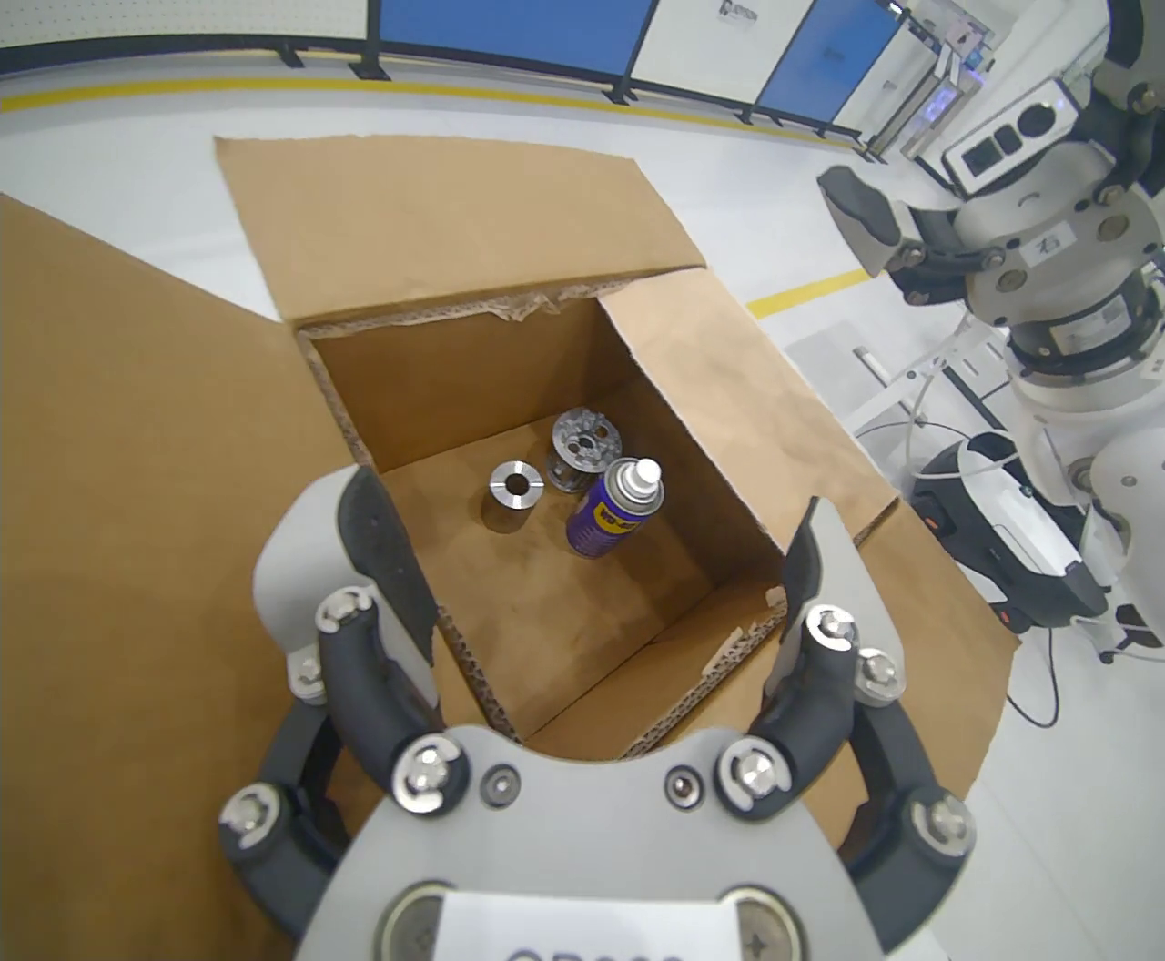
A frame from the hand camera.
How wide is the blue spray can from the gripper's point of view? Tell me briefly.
I'd estimate 0.042 metres.
